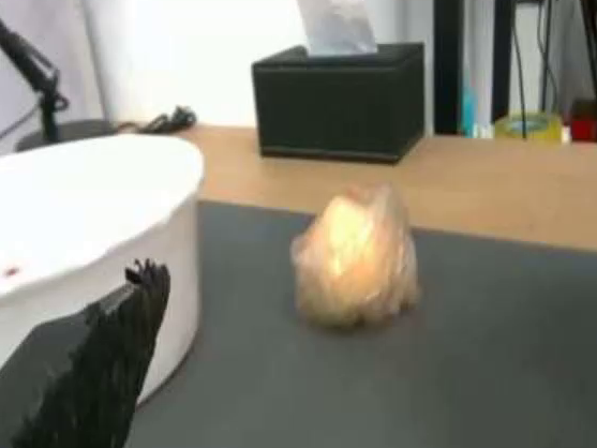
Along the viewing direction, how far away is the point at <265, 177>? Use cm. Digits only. 66.3
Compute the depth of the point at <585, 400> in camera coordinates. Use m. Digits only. 0.280
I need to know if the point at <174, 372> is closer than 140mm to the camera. No.
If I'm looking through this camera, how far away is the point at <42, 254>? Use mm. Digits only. 448
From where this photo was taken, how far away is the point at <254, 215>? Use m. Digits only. 0.562
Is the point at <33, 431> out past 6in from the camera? No.
